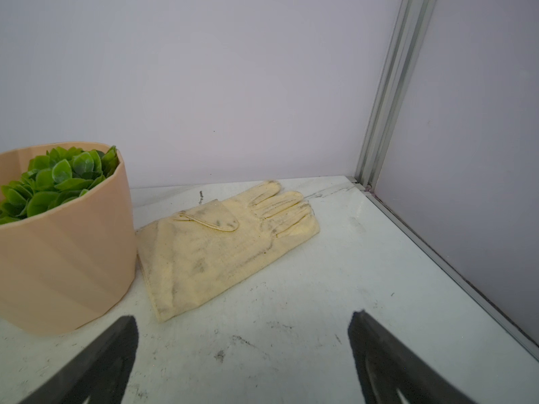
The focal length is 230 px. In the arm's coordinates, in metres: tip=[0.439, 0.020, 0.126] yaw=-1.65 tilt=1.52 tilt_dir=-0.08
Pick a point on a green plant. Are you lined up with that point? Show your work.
Green plant: pixel (61, 174)
Spot straight below the gripper: below the picture
Offset right in the picture: about -0.133 m
Offset up in the picture: about 0.101 m
Picture right, in the arm's axes = (cos(yaw), sin(yaw)) = (cos(-1.65), sin(-1.65)) = (-0.079, -0.997)
Picture up, in the arm's axes = (-sin(yaw), cos(yaw)) = (0.997, -0.079)
Move = offset right * picture right + offset up * picture up = -0.133 * (-0.079, -0.997) + 0.101 * (0.997, -0.079) = (0.111, 0.125) m
Target = tip + move = (0.439, 0.020) + (0.111, 0.125) = (0.550, 0.145) m
Length of the move = sqrt(0.111^2 + 0.125^2) = 0.167 m
Lined up (within 0.02 m)? 0.167 >= 0.02, so no
